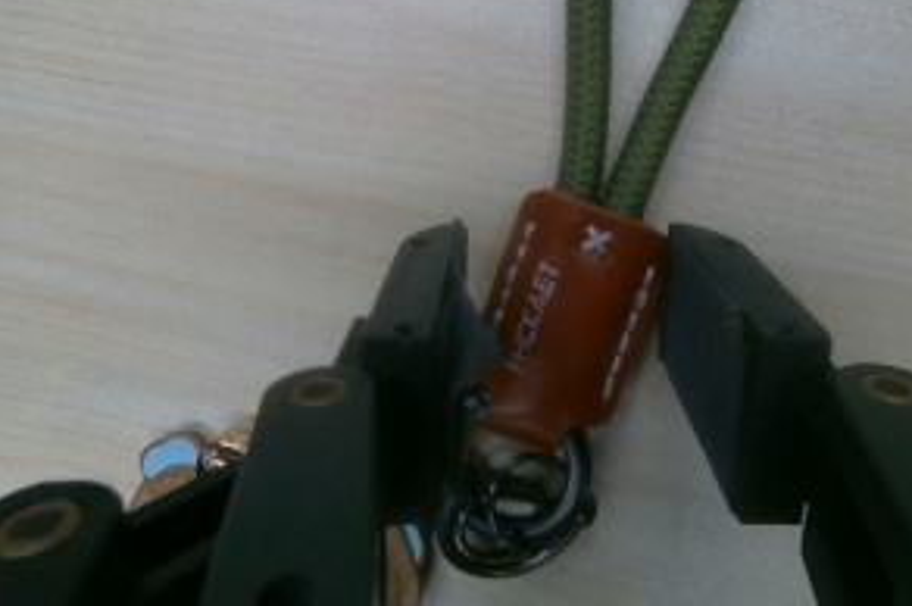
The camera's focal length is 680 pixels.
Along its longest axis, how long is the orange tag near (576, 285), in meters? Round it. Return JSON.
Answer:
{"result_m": 0.03}
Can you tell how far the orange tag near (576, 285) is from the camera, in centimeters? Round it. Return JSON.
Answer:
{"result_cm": 9}
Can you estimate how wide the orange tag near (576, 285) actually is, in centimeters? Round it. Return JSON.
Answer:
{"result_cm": 2}
